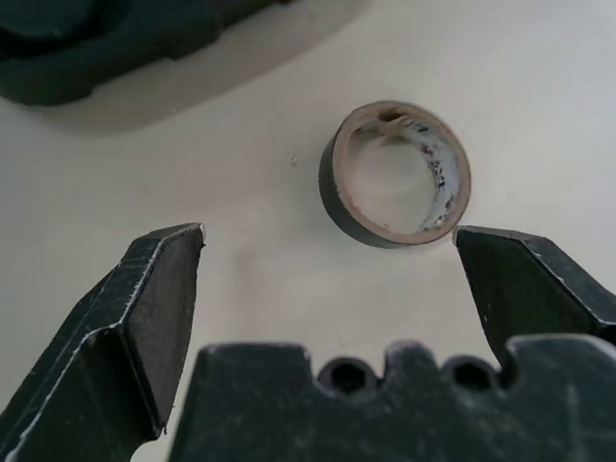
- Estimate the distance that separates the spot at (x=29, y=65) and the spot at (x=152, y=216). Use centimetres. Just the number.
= 5.5
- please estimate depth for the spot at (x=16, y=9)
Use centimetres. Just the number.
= 12.0
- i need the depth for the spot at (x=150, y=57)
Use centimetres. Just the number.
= 13.2
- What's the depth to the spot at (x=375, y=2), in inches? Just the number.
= 6.5
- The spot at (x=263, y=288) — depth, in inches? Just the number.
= 5.6
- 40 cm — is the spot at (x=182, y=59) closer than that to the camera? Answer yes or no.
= Yes.
